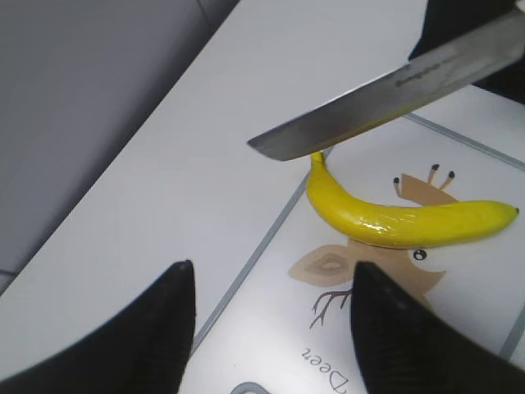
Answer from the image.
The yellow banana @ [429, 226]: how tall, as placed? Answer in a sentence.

Its top is 1.4 inches up.

